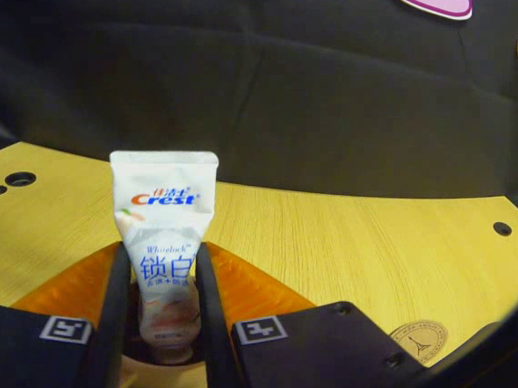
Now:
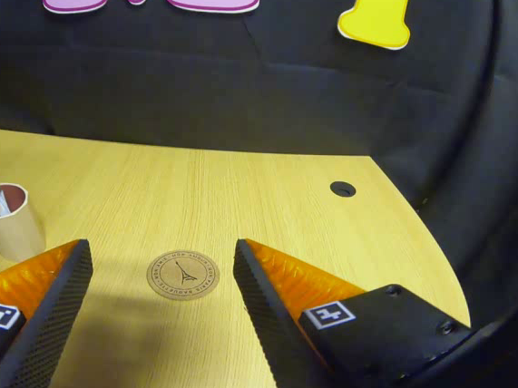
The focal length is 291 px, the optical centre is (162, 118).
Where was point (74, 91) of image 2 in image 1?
[232, 107]
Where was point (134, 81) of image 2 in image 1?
[330, 98]
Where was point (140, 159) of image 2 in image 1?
[317, 213]
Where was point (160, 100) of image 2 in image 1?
[355, 128]
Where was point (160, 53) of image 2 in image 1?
[372, 61]
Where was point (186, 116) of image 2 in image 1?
[378, 153]
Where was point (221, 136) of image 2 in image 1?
[406, 180]
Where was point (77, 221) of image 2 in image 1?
hidden
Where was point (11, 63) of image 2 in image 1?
[131, 54]
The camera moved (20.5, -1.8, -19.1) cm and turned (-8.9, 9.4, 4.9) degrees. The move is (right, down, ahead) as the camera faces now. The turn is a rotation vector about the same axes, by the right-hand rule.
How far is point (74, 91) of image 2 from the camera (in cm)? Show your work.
Match in image 1: (232, 107)
Lens distortion: too large to triangulate
Estimated depth ≈ 57.3 cm
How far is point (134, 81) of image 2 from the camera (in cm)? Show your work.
Match in image 1: (330, 98)
Lens distortion: too large to triangulate
Estimated depth ≈ 53.9 cm
